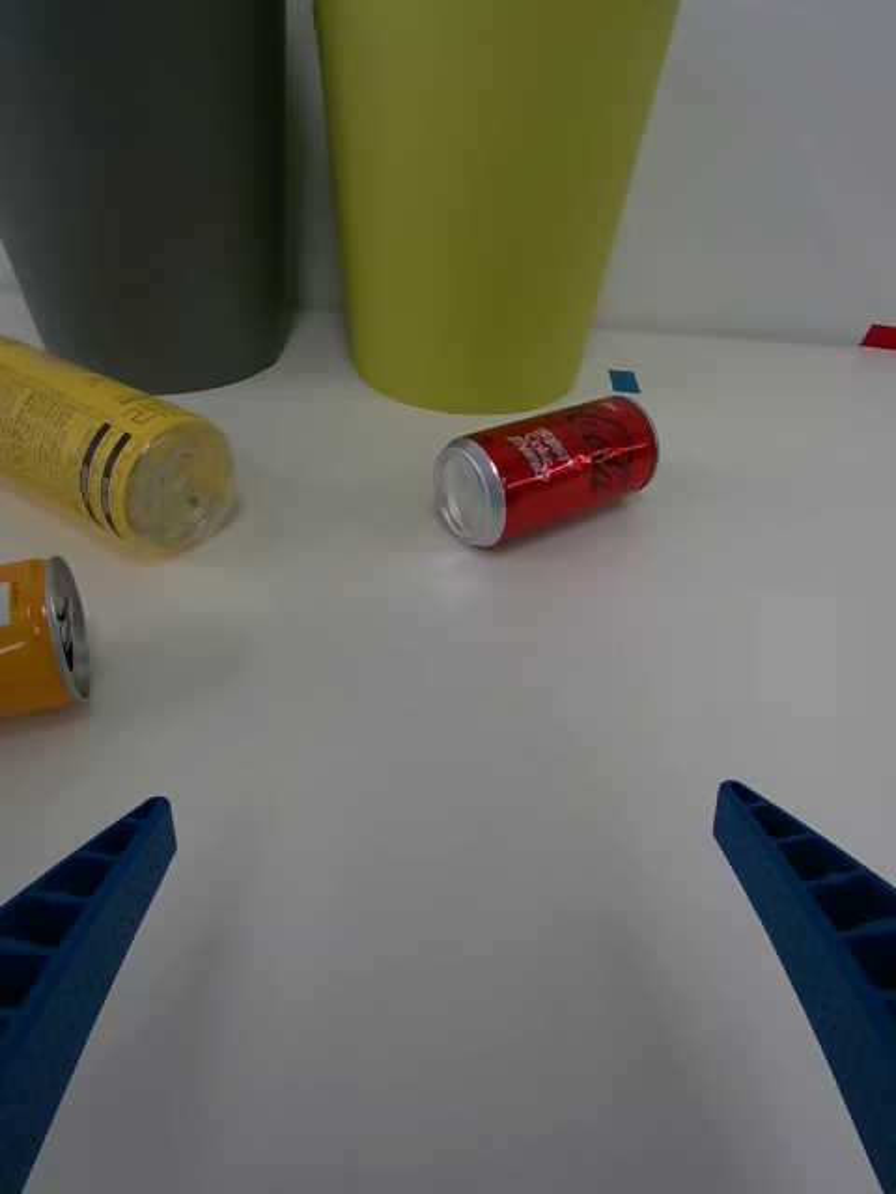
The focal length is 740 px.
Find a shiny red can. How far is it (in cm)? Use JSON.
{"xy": [546, 467], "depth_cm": 33.2}
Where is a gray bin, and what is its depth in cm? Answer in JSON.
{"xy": [150, 178], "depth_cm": 37.6}
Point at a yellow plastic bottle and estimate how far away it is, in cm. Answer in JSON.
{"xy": [107, 463], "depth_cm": 29.6}
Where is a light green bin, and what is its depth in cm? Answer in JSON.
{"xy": [490, 187], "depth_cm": 36.9}
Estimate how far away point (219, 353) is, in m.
0.458
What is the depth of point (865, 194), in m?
0.535
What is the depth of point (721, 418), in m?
0.482
